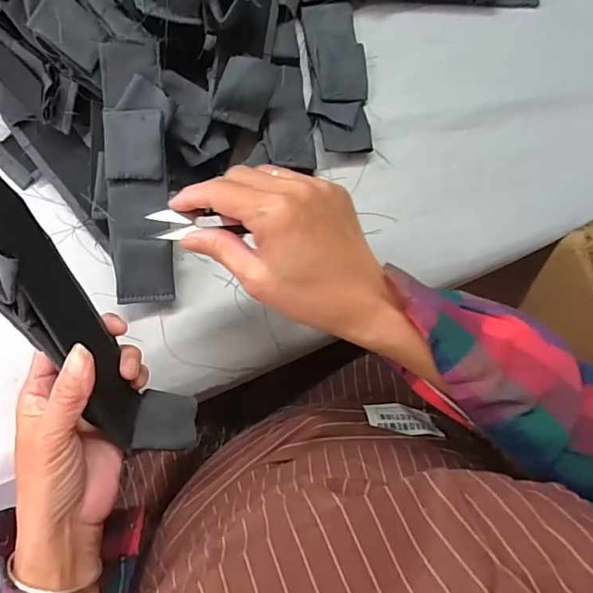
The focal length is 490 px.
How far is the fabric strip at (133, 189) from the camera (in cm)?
37.7
